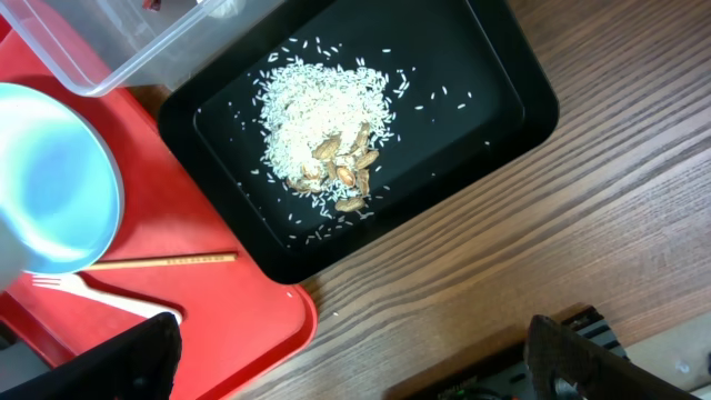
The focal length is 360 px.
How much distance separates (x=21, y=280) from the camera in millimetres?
391

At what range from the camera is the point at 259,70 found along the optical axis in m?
0.307

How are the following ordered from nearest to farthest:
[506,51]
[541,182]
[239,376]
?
1. [506,51]
2. [541,182]
3. [239,376]

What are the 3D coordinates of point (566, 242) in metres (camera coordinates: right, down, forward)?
(0.195, 0.040, 0.326)

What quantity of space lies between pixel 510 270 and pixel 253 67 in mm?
296

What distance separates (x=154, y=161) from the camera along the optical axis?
338 millimetres

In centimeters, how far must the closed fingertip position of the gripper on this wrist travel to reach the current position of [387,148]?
23.5

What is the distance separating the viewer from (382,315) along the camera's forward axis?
14.34 inches

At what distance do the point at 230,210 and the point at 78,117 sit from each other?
0.157 meters

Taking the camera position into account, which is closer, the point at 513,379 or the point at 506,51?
the point at 506,51

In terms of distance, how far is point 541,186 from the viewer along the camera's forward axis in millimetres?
314

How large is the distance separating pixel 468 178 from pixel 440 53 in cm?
10.3

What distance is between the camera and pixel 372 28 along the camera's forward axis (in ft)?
0.946

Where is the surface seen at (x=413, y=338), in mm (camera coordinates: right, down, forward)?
(63, 143, 369)

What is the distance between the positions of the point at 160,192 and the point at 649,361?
0.508 m

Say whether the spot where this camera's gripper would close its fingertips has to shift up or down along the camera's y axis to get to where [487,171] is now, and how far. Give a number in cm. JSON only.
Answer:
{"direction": "up", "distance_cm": 5.7}

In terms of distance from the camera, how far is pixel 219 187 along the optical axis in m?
0.319

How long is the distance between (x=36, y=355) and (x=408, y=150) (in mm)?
486

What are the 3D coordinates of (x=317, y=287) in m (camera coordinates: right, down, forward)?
(-0.035, 0.088, 0.362)

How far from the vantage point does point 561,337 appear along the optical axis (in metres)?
0.080

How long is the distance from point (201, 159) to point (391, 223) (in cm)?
17.6

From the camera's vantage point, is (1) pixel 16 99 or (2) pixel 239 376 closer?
(1) pixel 16 99

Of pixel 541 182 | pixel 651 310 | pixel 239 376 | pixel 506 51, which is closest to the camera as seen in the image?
pixel 506 51

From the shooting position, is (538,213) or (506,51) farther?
(538,213)

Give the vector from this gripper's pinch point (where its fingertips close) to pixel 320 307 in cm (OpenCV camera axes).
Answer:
(-3.2, 7.6, 27.4)

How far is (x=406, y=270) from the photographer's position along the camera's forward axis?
0.348 metres

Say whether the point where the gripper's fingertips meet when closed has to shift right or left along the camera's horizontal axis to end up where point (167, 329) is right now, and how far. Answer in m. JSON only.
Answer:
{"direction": "left", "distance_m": 0.046}
